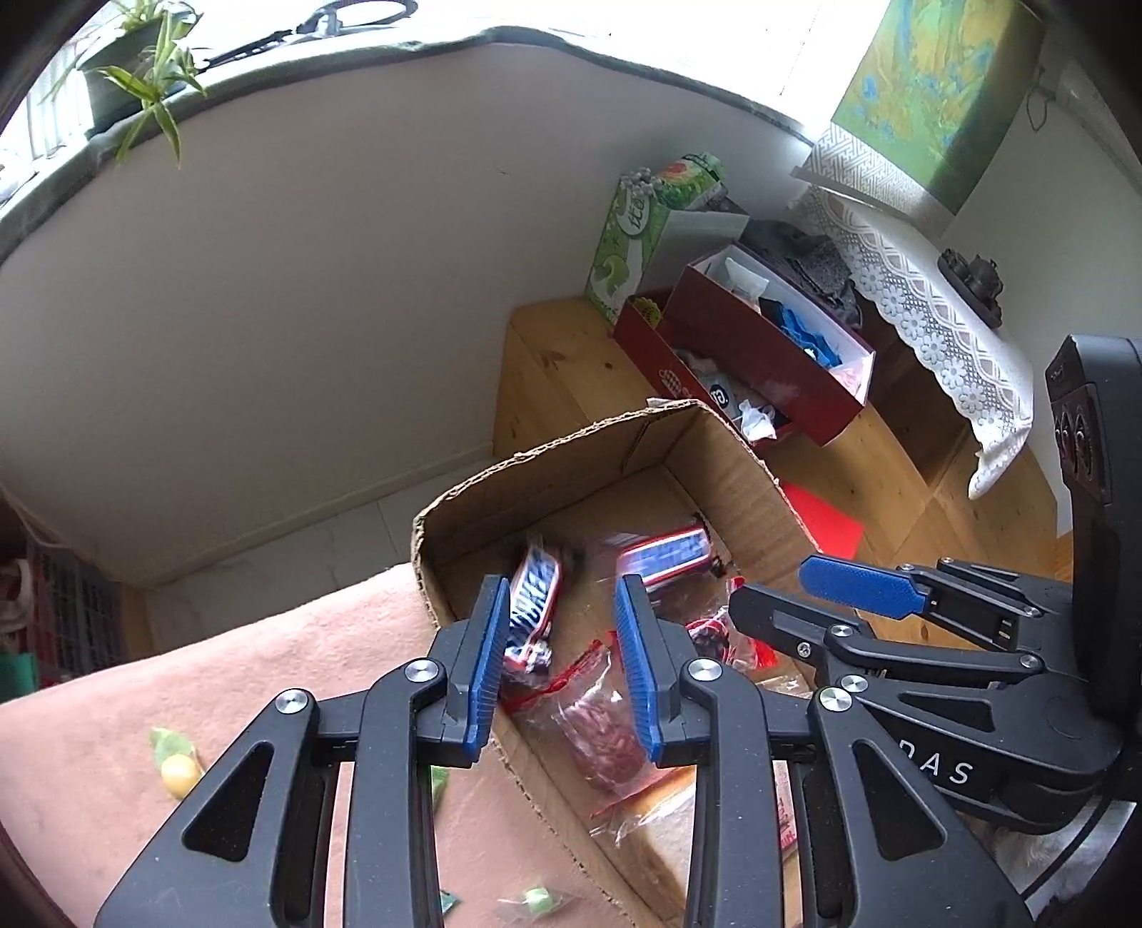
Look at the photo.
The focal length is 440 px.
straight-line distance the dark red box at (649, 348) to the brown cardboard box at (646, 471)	42.5 cm
